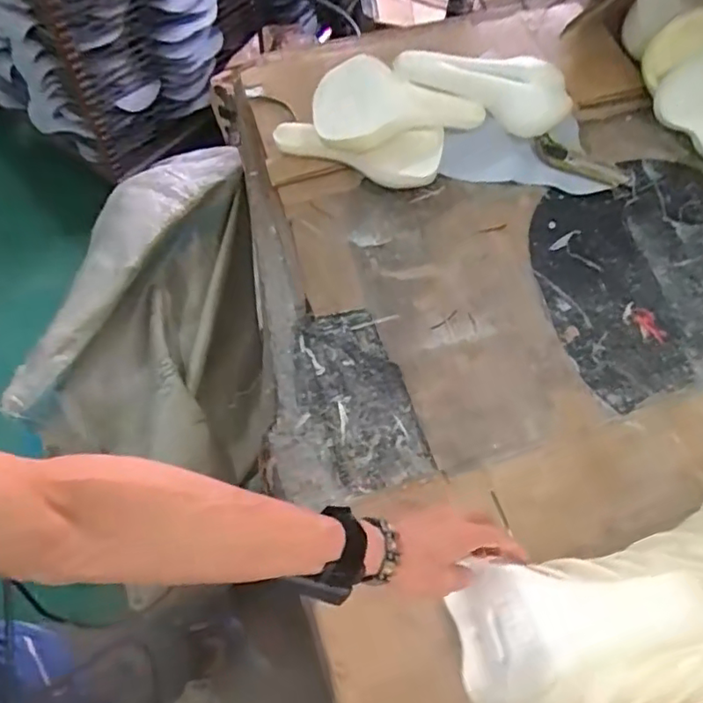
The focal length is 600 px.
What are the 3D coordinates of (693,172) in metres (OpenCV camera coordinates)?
(0.529, -0.277, 0.915)

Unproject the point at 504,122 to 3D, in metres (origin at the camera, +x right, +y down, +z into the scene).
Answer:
(0.232, -0.346, 0.900)

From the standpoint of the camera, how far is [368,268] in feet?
2.754

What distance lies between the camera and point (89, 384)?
1005 mm

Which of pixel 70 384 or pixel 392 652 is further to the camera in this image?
pixel 70 384

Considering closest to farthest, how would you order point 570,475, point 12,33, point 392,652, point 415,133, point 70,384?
point 392,652, point 570,475, point 415,133, point 70,384, point 12,33

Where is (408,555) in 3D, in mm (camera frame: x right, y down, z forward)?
(50, 179, 520)

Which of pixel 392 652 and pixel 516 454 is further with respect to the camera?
pixel 516 454

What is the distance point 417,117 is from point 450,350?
1.200 feet

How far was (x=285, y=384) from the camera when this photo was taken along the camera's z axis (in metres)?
0.788

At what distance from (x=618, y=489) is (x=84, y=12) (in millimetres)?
1541

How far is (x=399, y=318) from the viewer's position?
0.802 metres

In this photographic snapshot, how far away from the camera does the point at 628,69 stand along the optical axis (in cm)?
110.6

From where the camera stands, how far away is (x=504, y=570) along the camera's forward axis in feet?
1.845

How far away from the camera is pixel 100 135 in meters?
1.742

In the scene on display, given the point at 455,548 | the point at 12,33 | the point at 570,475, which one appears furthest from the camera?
the point at 12,33

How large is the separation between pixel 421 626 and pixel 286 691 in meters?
0.782

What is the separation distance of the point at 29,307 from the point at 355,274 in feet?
4.491

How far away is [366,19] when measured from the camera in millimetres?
1562

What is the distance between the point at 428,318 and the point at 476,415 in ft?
0.492

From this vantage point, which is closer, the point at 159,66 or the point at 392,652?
the point at 392,652

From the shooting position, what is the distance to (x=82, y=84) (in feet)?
5.219

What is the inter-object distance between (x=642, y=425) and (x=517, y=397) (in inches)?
6.25
